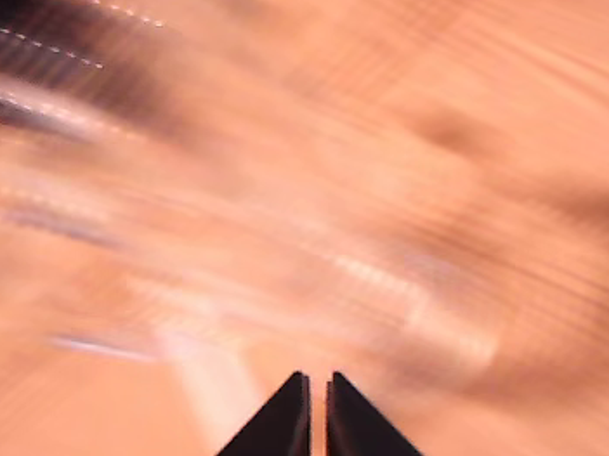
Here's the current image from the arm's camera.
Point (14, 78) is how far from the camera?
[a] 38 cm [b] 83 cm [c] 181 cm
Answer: a
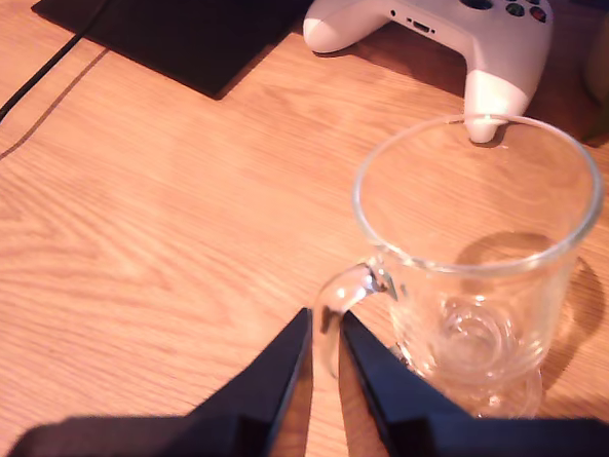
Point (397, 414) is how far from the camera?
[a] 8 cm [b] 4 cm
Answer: a
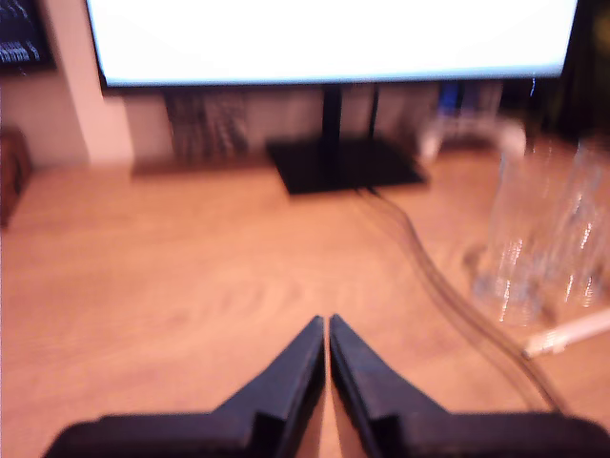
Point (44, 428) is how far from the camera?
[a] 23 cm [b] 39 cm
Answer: a
